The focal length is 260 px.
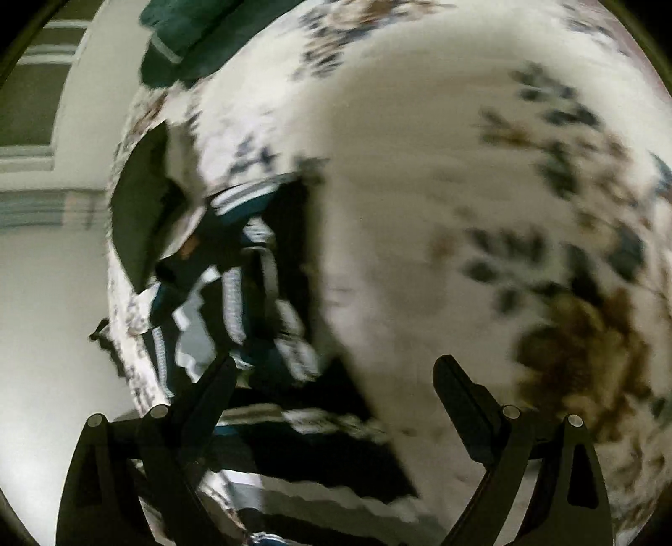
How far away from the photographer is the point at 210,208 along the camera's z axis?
13.65 inches

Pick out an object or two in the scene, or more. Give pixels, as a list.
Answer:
- floral-covered bed (420, 209)

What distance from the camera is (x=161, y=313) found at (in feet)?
1.509

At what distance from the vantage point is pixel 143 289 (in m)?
0.500

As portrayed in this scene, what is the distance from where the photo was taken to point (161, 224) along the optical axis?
1.322 feet

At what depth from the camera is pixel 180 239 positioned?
15.91 inches

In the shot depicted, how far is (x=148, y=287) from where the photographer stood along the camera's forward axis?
1.671 ft

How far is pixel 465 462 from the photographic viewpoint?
8.21 inches

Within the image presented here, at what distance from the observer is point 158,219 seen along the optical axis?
394mm

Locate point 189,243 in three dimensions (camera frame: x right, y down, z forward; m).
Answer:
(-0.237, -0.076, 0.382)

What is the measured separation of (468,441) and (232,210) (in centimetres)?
34.8

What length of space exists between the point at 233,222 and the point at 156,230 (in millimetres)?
229

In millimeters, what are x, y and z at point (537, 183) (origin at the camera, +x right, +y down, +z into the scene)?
(175, -89, 151)
